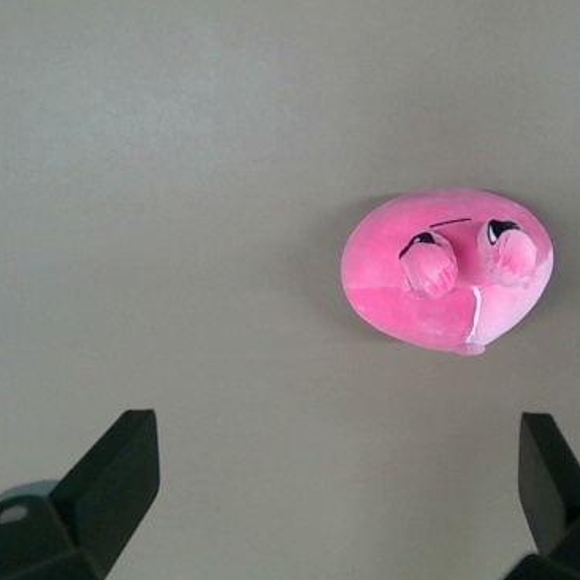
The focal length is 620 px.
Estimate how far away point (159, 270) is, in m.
0.640
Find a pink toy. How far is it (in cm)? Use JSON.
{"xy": [449, 270], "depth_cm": 47.6}
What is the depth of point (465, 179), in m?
0.632
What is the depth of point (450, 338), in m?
0.524
